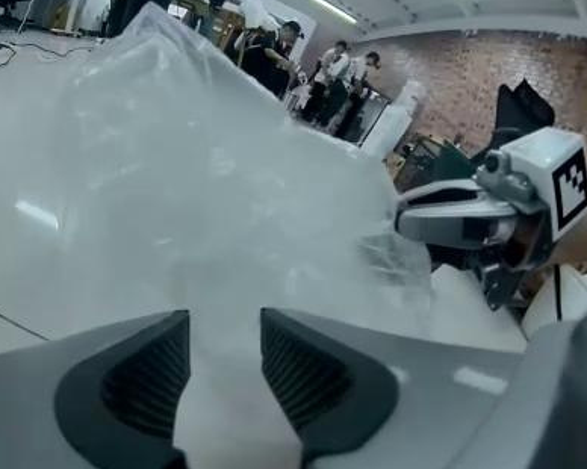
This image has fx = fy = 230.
[INFO] the surface at x=329, y=5/the surface at x=204, y=6 closer to camera: The surface at x=204, y=6.
[INFO] the surface at x=374, y=111 vs the surface at x=419, y=161 nearer: The surface at x=419, y=161.
[INFO] the surface at x=102, y=8 vs the surface at x=329, y=31 farther: The surface at x=329, y=31.
[INFO] depth reading for the surface at x=380, y=53: 3.84 m.
[INFO] estimated 3D distance, the surface at x=329, y=5 to the surface at x=329, y=31: 0.82 m.
